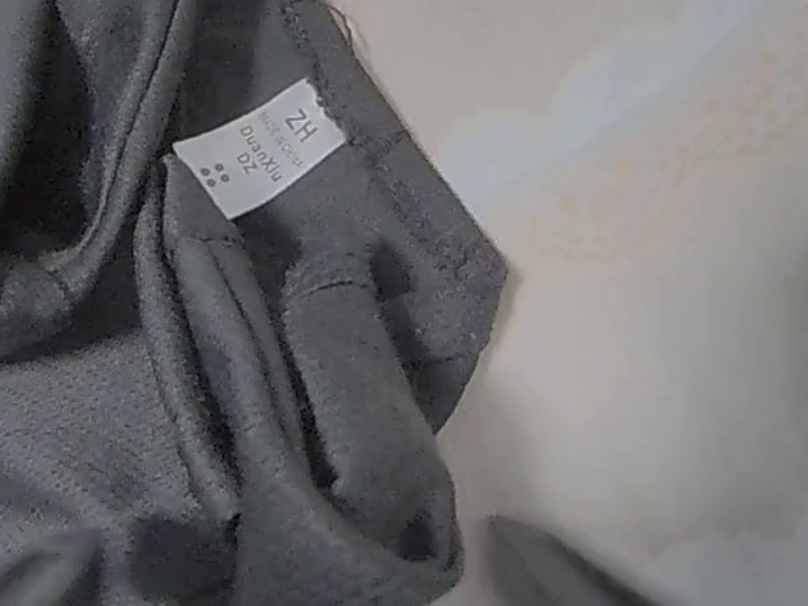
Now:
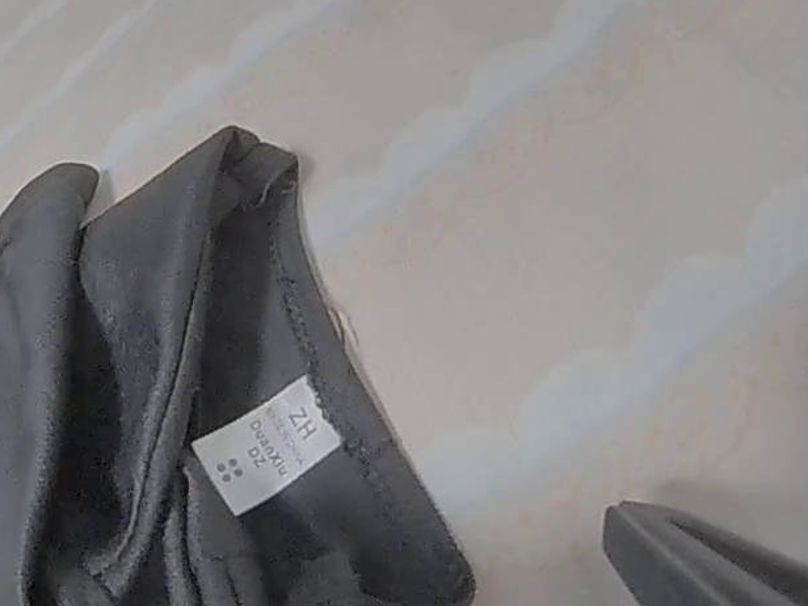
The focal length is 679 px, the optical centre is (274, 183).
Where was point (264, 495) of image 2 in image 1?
[256, 200]
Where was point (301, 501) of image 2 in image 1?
[299, 204]
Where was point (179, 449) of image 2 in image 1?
[158, 137]
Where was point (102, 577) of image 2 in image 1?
[59, 273]
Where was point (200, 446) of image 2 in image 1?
[182, 148]
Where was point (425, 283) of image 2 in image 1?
out of view
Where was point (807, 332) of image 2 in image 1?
out of view
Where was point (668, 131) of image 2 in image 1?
out of view
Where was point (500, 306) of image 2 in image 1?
out of view
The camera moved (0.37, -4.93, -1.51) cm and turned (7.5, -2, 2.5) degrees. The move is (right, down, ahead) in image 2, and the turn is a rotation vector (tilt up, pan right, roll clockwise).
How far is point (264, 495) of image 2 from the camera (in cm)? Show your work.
Same point in image 1: (256, 200)
Lens distortion: too large to triangulate
Depth by eye ≈ 14.4 cm
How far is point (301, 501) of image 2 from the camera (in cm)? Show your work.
Same point in image 1: (299, 204)
Lens distortion: too large to triangulate
Depth by eye ≈ 13.8 cm
